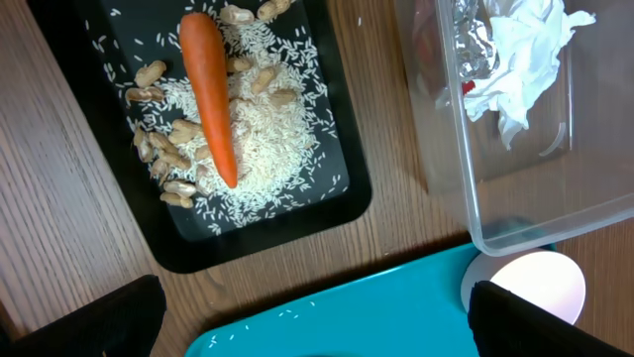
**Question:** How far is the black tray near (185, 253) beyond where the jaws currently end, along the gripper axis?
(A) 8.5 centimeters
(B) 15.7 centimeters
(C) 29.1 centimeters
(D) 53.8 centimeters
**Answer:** B

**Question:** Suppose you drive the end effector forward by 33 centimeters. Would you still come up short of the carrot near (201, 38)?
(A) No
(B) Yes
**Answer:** A

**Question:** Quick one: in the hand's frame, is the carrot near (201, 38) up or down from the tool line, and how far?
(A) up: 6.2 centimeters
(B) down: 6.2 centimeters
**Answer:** A

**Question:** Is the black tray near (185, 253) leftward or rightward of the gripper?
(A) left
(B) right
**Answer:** A

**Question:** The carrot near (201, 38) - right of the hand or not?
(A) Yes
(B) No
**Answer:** B

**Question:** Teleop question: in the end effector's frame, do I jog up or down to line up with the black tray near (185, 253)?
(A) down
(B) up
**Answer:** A

